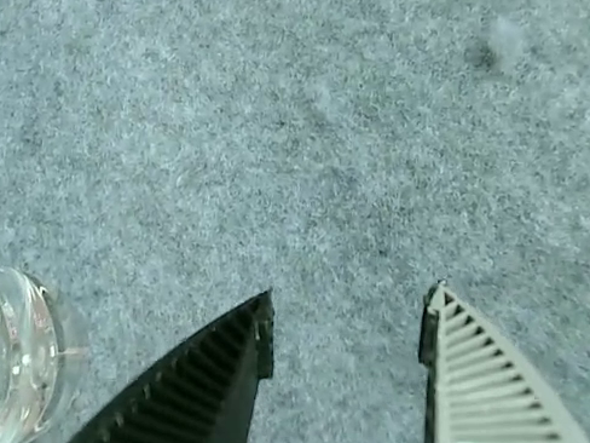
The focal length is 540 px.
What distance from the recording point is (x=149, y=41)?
227 millimetres

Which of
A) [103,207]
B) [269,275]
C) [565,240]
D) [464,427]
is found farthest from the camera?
[103,207]

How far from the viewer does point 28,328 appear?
17.5 centimetres

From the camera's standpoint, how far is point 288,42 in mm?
211

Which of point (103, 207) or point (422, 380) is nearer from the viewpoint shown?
point (422, 380)

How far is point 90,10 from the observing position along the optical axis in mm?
238

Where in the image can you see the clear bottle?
[0,352]

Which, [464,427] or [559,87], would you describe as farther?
[559,87]

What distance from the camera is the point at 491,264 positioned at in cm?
17.5

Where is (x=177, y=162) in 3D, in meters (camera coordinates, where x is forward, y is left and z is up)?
(0.212, 0.046, 0.023)

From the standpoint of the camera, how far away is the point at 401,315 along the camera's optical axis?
17.8 centimetres

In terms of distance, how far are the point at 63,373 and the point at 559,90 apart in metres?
0.190

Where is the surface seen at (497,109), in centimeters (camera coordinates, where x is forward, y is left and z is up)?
(18.6, -6.9, 3.8)

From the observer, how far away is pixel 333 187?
194mm

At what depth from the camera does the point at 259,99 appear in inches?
8.24

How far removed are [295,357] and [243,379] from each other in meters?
0.075

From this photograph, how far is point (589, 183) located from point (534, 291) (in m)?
0.039

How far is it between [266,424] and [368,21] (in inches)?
5.85
